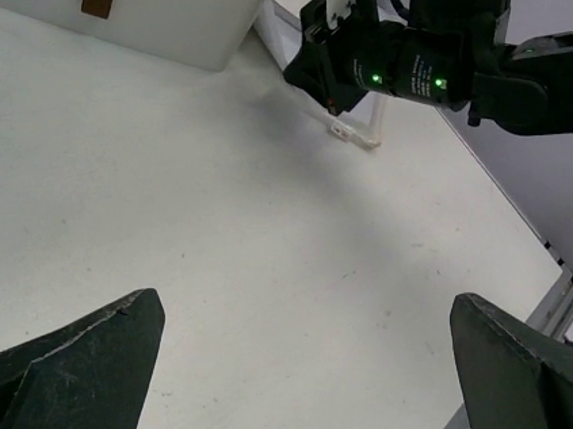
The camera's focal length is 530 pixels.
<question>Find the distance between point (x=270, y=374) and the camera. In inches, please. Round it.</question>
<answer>The distance from the camera to point (x=270, y=374) is 15 inches.</answer>
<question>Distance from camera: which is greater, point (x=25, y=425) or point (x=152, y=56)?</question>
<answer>Depth comparison of point (x=25, y=425) and point (x=152, y=56): the farther is point (x=152, y=56).</answer>
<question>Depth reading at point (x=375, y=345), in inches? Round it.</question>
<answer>In this image, the depth of point (x=375, y=345) is roughly 18 inches.</answer>
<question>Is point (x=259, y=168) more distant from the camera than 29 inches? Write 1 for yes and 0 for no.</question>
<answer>0</answer>
